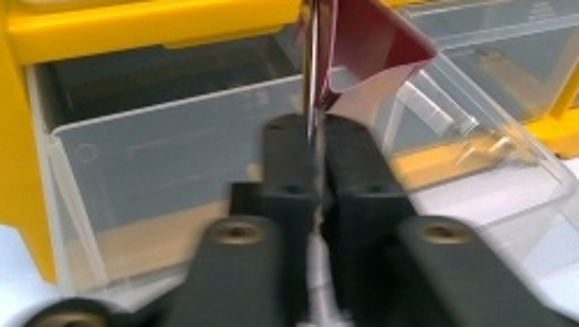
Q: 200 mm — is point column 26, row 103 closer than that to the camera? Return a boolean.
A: True
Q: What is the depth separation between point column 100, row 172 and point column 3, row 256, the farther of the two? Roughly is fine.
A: 66 mm.
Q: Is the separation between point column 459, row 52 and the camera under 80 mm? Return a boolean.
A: False
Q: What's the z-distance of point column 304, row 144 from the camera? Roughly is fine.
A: 104 mm or so.
